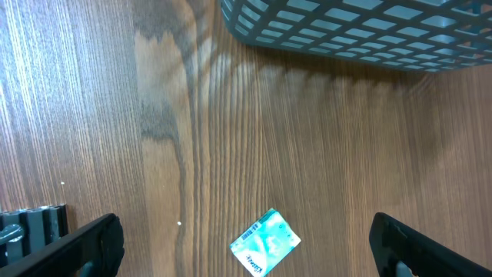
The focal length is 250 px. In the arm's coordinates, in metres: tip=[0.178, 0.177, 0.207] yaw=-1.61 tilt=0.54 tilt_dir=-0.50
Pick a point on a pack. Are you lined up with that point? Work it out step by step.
Pack: at (264, 242)
Spot straight below the gripper: (199, 169)
Gap right in the image: about 0.079 m
Gap up in the image: about -0.088 m
Image right, in the arm's axes = (cos(yaw), sin(yaw)) = (cos(-1.61), sin(-1.61)) = (-0.039, -0.999)
Image up, in the arm's axes = (-sin(yaw), cos(yaw)) = (0.999, -0.039)
Move = gap right * image right + gap up * image up = 0.079 * (-0.039, -0.999) + (-0.088) * (0.999, -0.039) = (-0.091, -0.075) m
Target = tip + move = (0.178, 0.177) + (-0.091, -0.075) = (0.087, 0.102) m
Length of the move = sqrt((-0.091)^2 + (-0.075)^2) = 0.118 m
Lined up (within 0.02 m)? 0.118 >= 0.02, so no
